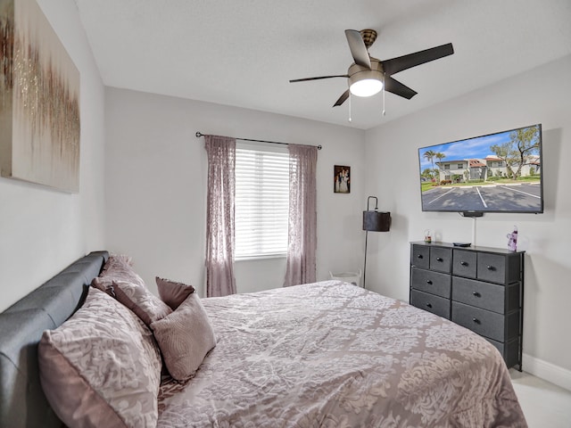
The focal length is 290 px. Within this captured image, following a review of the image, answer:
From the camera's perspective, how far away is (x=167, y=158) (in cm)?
335

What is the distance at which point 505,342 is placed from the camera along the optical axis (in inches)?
99.7

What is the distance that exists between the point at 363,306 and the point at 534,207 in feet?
5.91

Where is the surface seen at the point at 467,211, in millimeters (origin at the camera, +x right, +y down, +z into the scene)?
(1950, -24, 3098)

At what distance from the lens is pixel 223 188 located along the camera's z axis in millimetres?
3514

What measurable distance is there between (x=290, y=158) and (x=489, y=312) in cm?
278

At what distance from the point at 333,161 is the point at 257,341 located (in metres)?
3.21

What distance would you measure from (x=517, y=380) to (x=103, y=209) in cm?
423

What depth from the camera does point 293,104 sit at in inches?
141

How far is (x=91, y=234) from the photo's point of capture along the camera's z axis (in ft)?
7.79

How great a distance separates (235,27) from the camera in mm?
2070

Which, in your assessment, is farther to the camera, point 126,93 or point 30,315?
point 126,93

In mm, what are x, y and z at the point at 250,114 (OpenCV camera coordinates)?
(-458, -1293, 3766)

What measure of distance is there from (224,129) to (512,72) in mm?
3047

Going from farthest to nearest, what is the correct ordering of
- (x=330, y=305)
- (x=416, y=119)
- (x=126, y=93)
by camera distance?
(x=416, y=119) > (x=126, y=93) > (x=330, y=305)

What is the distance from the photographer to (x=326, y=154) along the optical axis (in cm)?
429

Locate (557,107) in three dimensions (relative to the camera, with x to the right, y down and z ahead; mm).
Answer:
(2348, -921, 2504)

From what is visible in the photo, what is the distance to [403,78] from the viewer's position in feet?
9.23

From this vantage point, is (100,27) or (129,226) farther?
(129,226)

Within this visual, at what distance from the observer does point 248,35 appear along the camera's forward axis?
7.09 feet

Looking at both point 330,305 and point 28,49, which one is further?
point 330,305

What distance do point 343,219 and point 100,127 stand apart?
3.28 meters

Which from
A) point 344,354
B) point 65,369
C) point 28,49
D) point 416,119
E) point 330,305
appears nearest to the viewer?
point 65,369
